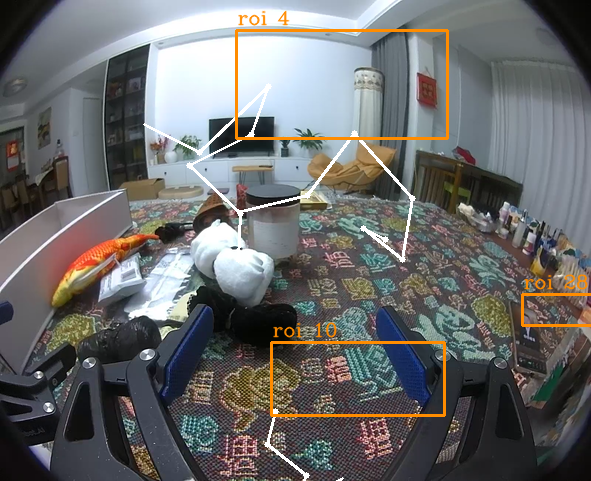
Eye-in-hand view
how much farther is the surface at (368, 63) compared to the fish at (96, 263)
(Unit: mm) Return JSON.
{"estimate_mm": 2030}
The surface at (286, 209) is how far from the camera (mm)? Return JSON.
{"estimate_mm": 313}
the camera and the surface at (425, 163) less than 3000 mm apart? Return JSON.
{"estimate": true}
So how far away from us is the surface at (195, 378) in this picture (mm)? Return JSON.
{"estimate_mm": 175}
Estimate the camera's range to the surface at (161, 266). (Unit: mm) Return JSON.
{"estimate_mm": 319}
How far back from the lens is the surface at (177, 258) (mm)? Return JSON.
{"estimate_mm": 343}
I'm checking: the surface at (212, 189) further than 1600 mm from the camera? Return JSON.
{"estimate": true}
